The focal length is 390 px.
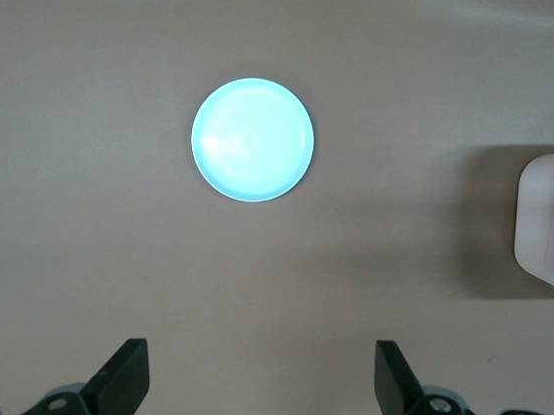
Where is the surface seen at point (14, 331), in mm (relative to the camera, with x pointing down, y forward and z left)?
(203, 632, 431)

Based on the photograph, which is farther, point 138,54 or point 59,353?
point 59,353

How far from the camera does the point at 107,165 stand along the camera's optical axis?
60.7 cm

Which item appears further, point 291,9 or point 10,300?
point 10,300

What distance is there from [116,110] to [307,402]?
0.572 metres

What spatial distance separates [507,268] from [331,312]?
1.001ft

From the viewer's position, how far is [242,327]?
2.087 feet

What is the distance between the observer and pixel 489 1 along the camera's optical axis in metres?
0.590

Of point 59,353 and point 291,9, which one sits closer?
point 291,9

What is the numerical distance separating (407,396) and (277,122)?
520 millimetres

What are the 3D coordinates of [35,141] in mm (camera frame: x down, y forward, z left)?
(-102, 602, 374)

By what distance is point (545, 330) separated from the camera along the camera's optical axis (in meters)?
0.644

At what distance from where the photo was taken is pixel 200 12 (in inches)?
23.09

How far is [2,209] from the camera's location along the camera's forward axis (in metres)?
0.612

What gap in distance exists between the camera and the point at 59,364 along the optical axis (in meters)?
0.639

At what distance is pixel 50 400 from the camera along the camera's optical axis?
0.106 m

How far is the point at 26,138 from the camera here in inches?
23.69

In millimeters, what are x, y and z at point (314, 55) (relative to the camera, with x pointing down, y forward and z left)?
(-234, 595, -58)

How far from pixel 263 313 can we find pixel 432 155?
1.232 feet

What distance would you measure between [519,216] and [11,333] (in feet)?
2.778

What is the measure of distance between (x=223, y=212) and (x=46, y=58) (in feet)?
1.160
